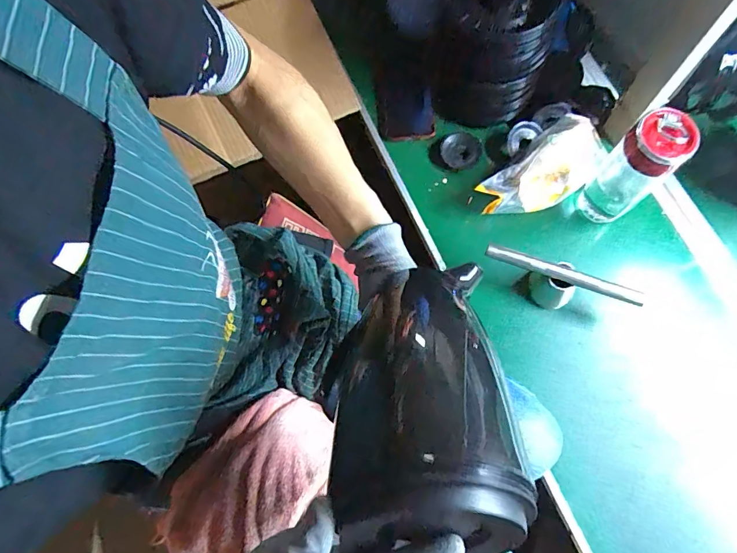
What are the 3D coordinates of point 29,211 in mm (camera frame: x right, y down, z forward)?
(-152, -29, 208)

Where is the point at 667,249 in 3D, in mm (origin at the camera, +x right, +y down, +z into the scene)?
(432, -38, 592)

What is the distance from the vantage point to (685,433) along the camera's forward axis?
1.698ft

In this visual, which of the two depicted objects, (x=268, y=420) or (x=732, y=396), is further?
(x=732, y=396)

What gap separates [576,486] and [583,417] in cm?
8.5

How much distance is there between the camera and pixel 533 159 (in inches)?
22.42

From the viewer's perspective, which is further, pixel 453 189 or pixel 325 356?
pixel 453 189

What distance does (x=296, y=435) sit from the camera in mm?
494

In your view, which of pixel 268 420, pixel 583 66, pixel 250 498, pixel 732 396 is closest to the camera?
pixel 250 498

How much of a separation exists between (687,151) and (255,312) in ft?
1.60

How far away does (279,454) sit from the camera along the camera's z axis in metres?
0.45

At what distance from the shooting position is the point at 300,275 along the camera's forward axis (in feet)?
1.65

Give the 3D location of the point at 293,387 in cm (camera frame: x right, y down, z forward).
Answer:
(-9.3, 14.2, 54.6)

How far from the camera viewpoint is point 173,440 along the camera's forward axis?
1.066ft

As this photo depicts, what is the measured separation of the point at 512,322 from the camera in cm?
57.6

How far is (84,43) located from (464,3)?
0.48 m

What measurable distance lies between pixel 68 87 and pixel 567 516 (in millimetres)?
597

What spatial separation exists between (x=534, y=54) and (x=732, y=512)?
620 millimetres

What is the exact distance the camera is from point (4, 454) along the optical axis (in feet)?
0.68

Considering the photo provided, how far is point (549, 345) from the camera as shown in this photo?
563 mm

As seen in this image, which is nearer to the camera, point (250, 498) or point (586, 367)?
point (250, 498)

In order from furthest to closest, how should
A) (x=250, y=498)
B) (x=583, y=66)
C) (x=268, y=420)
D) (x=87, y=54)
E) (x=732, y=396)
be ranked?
(x=583, y=66)
(x=732, y=396)
(x=268, y=420)
(x=250, y=498)
(x=87, y=54)

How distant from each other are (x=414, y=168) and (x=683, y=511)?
57.3 cm
